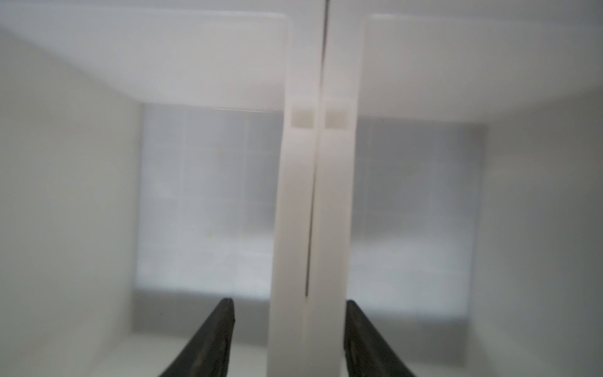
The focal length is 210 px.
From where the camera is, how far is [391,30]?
6.0 cm

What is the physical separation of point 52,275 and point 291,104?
123mm

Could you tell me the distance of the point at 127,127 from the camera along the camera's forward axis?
0.128 meters

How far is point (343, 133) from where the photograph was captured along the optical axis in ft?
0.195

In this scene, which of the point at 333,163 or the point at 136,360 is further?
the point at 136,360

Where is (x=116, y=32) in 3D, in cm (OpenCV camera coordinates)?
(-5.7, -4.8, 6.9)

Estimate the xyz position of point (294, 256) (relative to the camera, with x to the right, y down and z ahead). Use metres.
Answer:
(0.001, 0.019, 0.061)

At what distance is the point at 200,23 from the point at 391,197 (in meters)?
0.124

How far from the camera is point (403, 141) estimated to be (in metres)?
0.130

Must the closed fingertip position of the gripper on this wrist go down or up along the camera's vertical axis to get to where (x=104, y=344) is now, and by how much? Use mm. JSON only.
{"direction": "down", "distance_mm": 33}

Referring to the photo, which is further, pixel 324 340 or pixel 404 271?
pixel 404 271

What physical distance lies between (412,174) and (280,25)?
0.111 m

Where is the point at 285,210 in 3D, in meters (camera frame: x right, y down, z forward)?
(-0.001, 0.006, 0.061)

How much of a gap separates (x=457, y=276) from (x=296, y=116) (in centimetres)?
14.5

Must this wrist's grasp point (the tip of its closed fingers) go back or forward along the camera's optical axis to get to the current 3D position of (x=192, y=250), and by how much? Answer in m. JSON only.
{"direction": "forward", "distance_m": 0.044}

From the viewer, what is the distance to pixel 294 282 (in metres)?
0.061

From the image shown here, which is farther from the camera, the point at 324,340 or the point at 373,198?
the point at 373,198

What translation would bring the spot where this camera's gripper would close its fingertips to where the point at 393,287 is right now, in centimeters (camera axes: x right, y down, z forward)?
(6.7, 0.8, 3.9)

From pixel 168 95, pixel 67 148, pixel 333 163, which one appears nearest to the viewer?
pixel 333 163

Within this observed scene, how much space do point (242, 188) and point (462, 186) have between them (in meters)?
0.138

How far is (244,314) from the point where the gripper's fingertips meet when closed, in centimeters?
5.8

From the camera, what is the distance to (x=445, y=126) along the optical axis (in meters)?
0.129

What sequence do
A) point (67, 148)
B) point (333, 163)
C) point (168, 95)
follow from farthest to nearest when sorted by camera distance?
point (168, 95)
point (67, 148)
point (333, 163)

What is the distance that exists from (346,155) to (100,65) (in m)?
0.111

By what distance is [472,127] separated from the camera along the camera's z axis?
0.128 metres

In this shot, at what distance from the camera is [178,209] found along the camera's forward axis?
138 mm

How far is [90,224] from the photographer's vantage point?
0.108m
